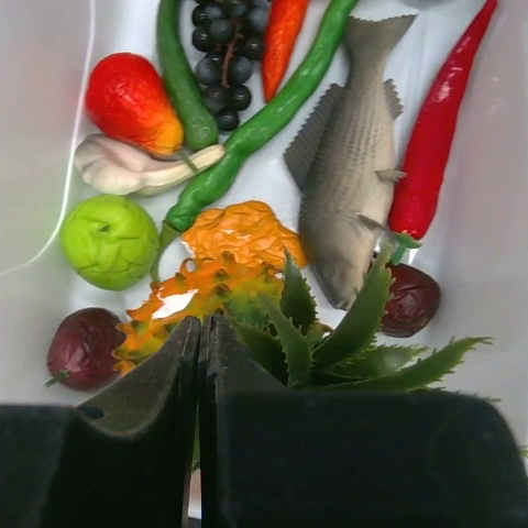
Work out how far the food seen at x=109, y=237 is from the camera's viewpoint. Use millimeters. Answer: 308 mm or so.
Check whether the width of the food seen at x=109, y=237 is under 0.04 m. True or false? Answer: false
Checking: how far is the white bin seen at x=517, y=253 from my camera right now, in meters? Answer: Roughly 0.237 m.
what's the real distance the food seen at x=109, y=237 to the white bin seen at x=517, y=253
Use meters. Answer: About 0.233 m, straight-line.
